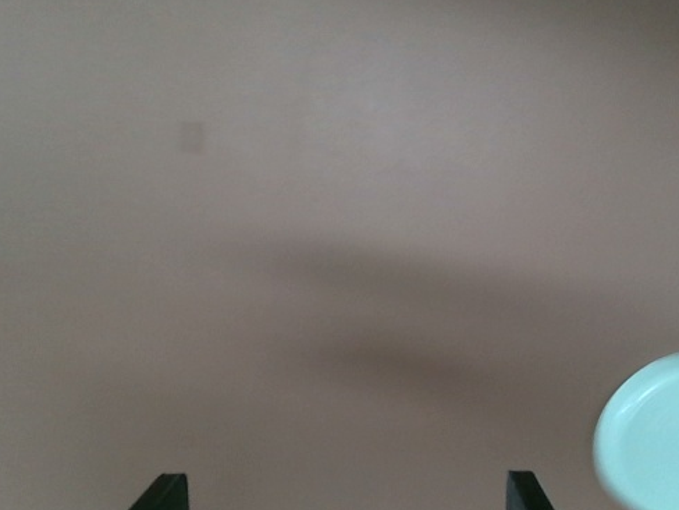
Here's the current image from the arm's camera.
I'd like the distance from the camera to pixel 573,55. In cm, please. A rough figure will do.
about 47 cm
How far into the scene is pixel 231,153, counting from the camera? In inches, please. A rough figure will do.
about 20 in
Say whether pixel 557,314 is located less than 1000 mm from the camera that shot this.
yes
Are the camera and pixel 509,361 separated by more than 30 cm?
yes
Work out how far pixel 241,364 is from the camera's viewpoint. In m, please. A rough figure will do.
about 0.55 m
